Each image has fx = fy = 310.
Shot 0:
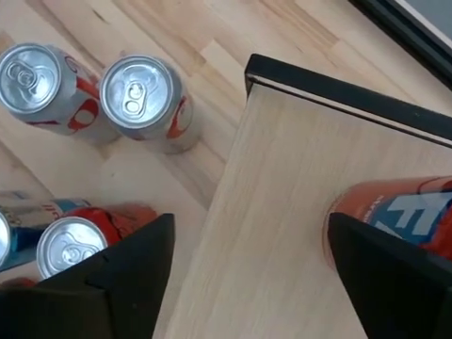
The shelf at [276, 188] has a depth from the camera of 185 mm.
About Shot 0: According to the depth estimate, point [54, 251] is 215 mm from the camera.
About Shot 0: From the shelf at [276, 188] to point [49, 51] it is 197 mm.
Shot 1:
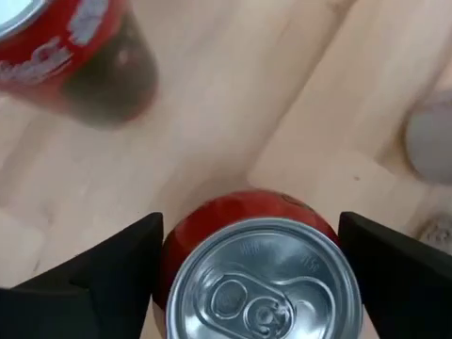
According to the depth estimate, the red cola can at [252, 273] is 83 mm from the camera.
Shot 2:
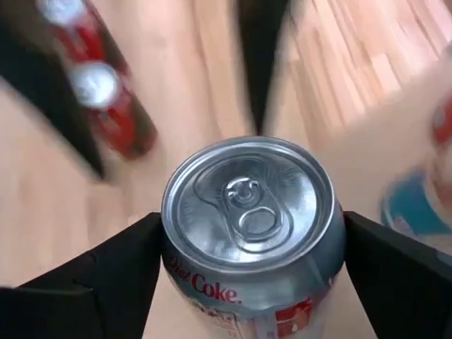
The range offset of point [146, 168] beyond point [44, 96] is 302 mm.
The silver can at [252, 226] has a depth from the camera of 89 mm.
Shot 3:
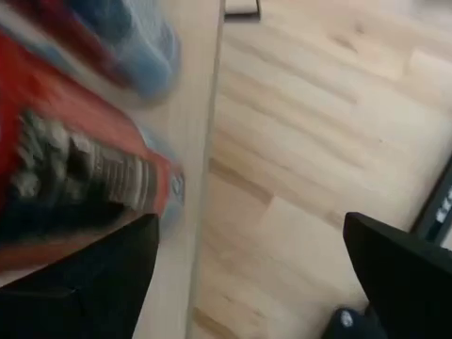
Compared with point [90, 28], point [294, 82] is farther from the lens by 197 mm.
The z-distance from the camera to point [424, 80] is 282 mm.
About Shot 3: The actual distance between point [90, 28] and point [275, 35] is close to 248 mm.
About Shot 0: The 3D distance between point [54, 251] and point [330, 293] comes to 188 mm.
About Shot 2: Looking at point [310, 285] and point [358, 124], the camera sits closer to point [310, 285].
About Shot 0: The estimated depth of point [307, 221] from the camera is 182 mm.
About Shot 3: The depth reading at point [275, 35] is 318 mm.
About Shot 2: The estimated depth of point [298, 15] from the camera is 472 mm.
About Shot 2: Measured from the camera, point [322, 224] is 86 mm away.
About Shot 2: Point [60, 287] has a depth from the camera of 57 mm.
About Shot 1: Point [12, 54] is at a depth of 82 mm.
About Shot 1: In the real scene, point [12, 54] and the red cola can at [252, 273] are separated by 88 mm, point to point.
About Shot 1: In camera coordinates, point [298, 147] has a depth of 207 mm.
